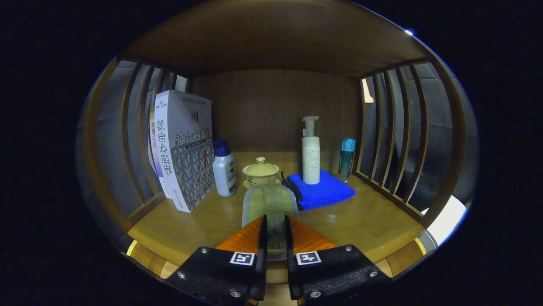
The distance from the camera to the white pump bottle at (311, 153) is 0.309 metres.
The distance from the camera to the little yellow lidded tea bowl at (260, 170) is 0.287 metres.
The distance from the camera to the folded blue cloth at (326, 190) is 0.276 metres.
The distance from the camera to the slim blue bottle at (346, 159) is 0.305 metres.
